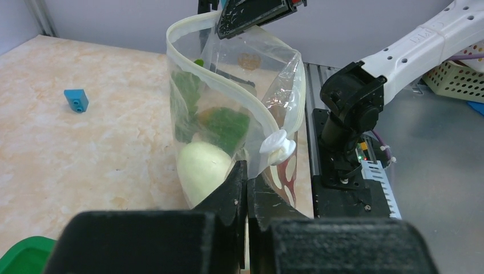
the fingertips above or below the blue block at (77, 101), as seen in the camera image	Below.
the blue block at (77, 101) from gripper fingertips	428 millimeters.
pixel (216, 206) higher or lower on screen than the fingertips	Lower.
